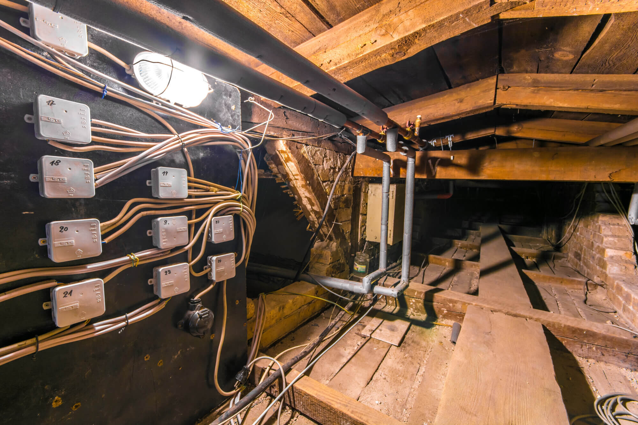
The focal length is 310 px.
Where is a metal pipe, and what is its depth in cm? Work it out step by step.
Pixel: (408, 217)
Endpoints: (404, 281), (411, 150)
Size in pixels = √((411 - 404)² + (281 - 150)²) = 131 px
True size ≈ 63.5 cm
Distance from the camera = focal length × true size / size in pixels = 310 × 63.5 / 131 = 150.3 cm
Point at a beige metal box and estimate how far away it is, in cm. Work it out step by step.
Pixel: (391, 213)
Endpoints: (388, 244), (390, 184)
Size in pixels = √((390 - 388)² + (244 - 184)²) = 60 px
True size ≈ 33.9 cm
Distance from the camera = focal length × true size / size in pixels = 310 × 33.9 / 60 = 175.2 cm
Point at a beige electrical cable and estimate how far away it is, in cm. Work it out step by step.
Pixel: (222, 345)
Endpoints: (222, 282), (222, 395)
Size in pixels = 395 - 282 = 113 px
True size ≈ 38.6 cm
Distance from the camera = focal length × true size / size in pixels = 310 × 38.6 / 113 = 105.9 cm
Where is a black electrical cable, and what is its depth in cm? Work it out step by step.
Pixel: (322, 218)
Endpoints: (294, 281), (353, 152)
Size in pixels = √((353 - 294)² + (281 - 152)²) = 142 px
True size ≈ 70.6 cm
Distance from the camera = focal length × true size / size in pixels = 310 × 70.6 / 142 = 154.1 cm
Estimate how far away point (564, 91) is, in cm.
108.0
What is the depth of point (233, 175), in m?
1.01
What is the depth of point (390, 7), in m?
0.79
